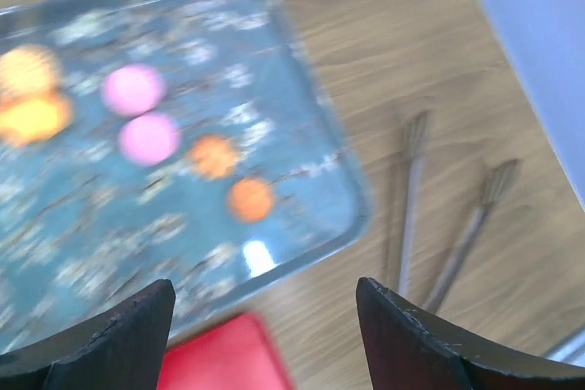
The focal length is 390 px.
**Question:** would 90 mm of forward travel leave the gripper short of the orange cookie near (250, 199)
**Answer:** Yes

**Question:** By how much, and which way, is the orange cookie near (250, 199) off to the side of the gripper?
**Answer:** Left 14 mm

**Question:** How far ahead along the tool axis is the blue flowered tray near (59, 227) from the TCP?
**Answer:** Around 136 mm

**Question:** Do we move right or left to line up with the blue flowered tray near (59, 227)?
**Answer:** Left

